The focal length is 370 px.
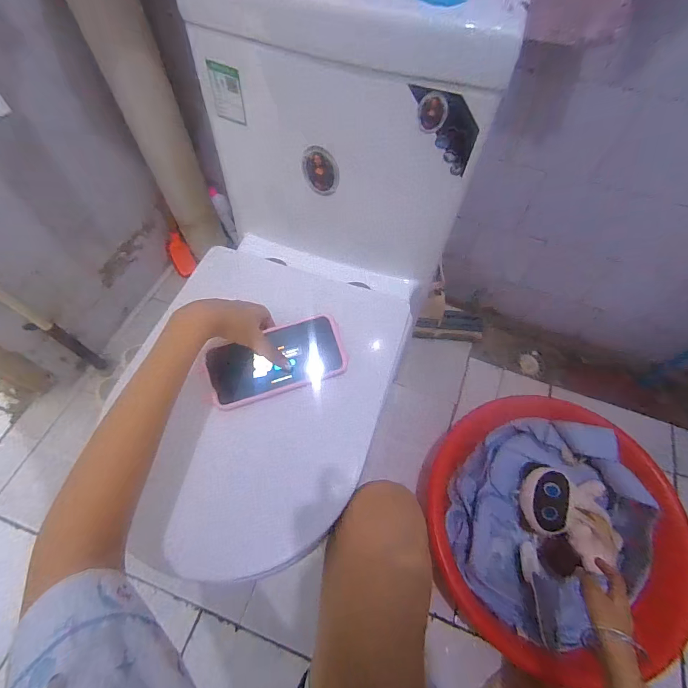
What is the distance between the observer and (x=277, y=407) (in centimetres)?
46.2

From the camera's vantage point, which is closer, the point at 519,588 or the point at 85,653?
the point at 85,653

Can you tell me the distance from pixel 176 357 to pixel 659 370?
3.896 ft

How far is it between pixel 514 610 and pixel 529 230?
2.561 feet

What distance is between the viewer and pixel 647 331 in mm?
916

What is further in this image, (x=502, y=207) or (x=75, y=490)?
(x=502, y=207)

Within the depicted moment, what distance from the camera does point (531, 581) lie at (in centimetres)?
69.4

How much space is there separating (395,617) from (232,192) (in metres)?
0.68

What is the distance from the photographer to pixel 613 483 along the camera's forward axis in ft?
2.44

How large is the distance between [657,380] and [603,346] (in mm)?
183

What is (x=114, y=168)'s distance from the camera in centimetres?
90.9

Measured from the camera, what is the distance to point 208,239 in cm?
107.3

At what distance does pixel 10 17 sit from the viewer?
63.1 cm

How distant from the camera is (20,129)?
695 millimetres

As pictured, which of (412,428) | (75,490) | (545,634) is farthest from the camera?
(412,428)

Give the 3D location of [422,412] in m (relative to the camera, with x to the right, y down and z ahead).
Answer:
(0.206, 0.179, 0.949)

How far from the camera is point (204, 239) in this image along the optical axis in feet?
3.51

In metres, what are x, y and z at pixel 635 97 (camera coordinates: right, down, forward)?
(0.463, -0.390, 0.578)

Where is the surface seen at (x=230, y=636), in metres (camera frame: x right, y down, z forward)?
(-0.222, 0.576, 0.714)

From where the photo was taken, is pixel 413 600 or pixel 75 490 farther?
pixel 413 600

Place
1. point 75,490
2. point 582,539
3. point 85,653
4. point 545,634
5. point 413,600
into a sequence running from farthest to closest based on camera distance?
point 582,539, point 545,634, point 413,600, point 75,490, point 85,653

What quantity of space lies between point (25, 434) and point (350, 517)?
3.037 ft

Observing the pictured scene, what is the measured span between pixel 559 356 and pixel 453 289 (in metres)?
0.37
